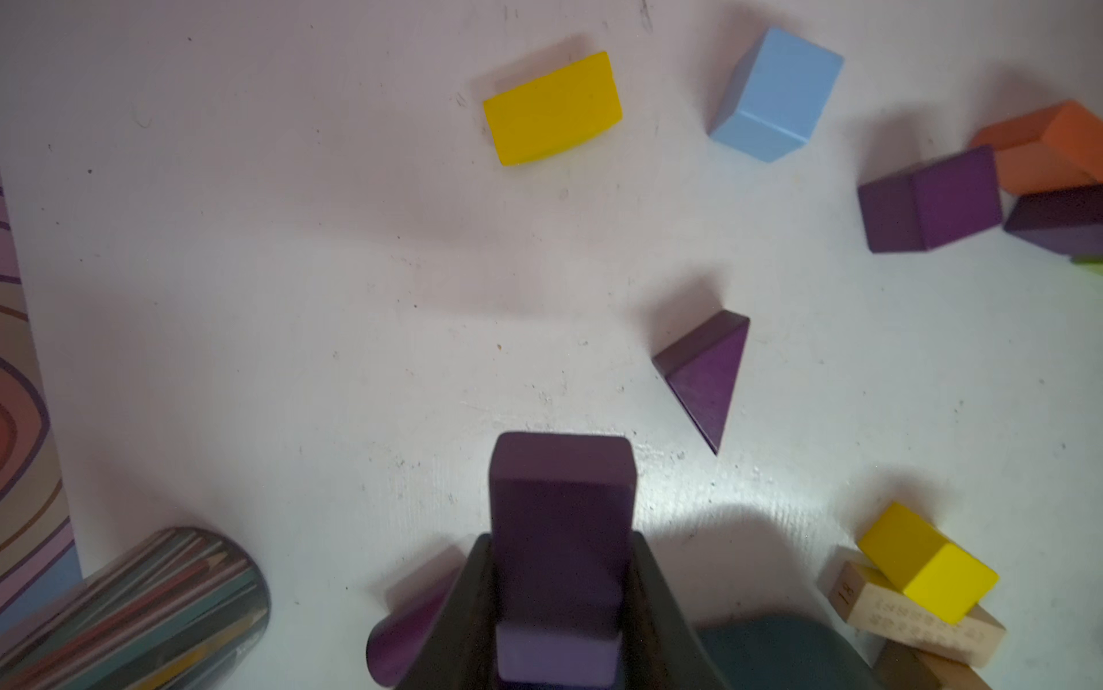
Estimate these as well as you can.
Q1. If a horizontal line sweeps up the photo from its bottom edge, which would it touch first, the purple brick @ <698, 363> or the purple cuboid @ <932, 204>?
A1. the purple brick

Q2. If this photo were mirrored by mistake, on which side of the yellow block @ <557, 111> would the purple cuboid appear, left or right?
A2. left

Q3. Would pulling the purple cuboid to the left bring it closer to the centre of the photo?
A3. yes

